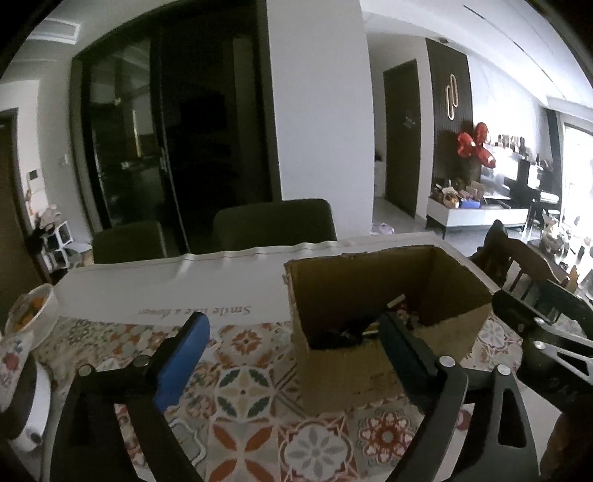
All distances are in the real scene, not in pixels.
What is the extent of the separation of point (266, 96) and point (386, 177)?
107.31 inches

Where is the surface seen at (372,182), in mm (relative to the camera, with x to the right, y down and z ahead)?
(502, -448, 1356)

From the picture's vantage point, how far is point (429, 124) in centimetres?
188.5

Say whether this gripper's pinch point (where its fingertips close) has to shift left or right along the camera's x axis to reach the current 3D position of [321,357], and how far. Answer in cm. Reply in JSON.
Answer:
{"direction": "right", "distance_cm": 2.1}

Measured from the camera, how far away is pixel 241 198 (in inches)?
58.87

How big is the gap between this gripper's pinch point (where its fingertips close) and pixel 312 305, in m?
0.19

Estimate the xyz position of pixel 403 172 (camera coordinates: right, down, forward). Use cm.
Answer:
(149.4, -108.7, 272.7)

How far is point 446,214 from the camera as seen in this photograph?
6.255ft

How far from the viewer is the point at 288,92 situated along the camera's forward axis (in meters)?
1.04

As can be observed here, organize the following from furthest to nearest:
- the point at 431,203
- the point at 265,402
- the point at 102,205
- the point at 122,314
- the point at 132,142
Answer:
the point at 431,203 > the point at 102,205 > the point at 132,142 > the point at 122,314 > the point at 265,402

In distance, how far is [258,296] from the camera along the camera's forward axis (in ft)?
1.52

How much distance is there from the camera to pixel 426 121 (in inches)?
75.84

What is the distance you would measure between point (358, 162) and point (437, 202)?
134.0 cm

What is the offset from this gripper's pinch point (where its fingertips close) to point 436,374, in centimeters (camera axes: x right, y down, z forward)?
(5.3, 1.0, -6.7)

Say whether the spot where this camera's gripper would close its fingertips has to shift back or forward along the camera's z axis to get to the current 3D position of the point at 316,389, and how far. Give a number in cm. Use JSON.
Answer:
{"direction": "forward", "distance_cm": 6.1}

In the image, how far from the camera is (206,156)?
52.09 inches

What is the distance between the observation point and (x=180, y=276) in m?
0.55

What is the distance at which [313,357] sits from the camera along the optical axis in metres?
0.16

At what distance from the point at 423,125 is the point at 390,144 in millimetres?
891

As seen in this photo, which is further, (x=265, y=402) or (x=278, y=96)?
(x=278, y=96)

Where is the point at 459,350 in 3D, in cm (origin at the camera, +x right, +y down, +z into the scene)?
(20.1, 11.9, 20.4)

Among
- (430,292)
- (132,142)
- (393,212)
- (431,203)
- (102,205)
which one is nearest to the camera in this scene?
(430,292)

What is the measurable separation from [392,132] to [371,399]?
3.46m

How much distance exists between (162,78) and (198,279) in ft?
4.68

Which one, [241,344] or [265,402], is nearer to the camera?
[265,402]

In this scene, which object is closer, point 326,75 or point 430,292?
point 430,292

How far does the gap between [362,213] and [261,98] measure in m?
0.96
